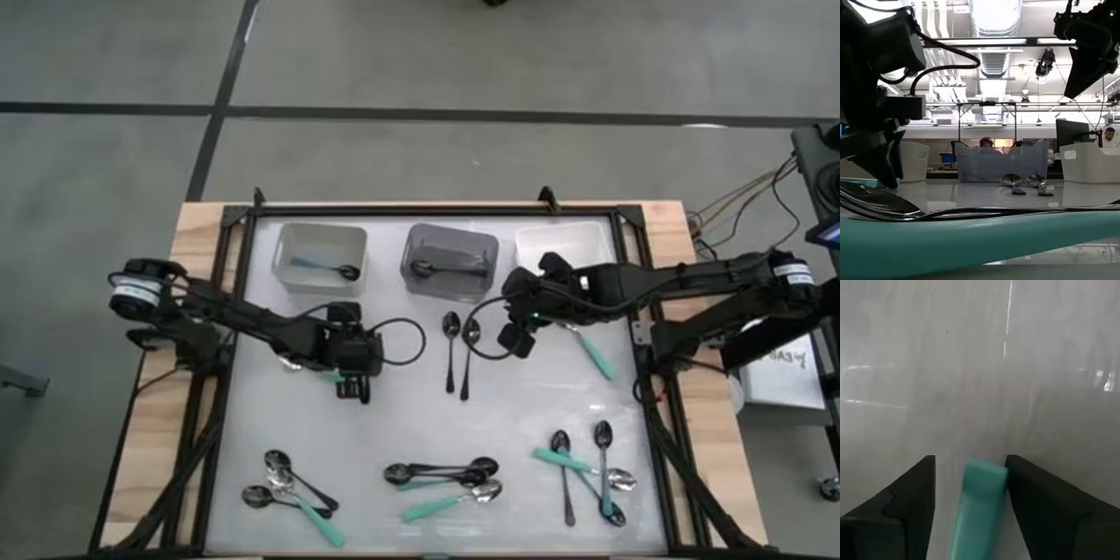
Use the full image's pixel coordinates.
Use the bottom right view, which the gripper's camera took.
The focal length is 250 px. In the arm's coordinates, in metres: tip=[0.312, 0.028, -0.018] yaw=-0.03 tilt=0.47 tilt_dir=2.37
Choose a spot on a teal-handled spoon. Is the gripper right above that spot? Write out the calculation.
Teal-handled spoon: at (978, 508)
Where the gripper would land: (973, 466)
Gap right in the picture: about 0.007 m
Gap up in the picture: about -0.012 m
Picture right, in the arm's axes = (cos(yaw), sin(yaw)) = (cos(-0.03), sin(-0.03)) = (1.000, -0.030)
Picture up, in the arm's axes = (-sin(yaw), cos(yaw)) = (0.030, 1.000)
Move = gap right * picture right + gap up * picture up = 0.007 * (1.000, -0.030) + (-0.012) * (0.030, 1.000) = (0.007, -0.012) m
Goal = tip + move = (0.312, 0.028) + (0.007, -0.012) = (0.319, 0.016) m
Length of the move = sqrt(0.007^2 + (-0.012)^2) = 0.014 m
Lined up (within 0.02 m)? 0.014 < 0.02, so yes
